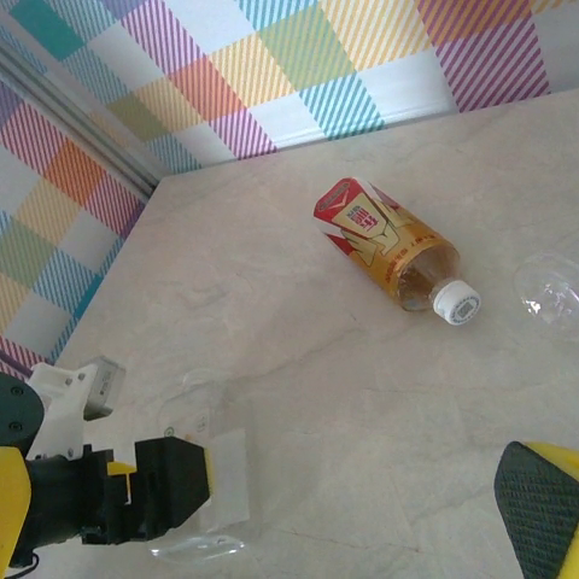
The amber bottle is approximately 60 mm in width.
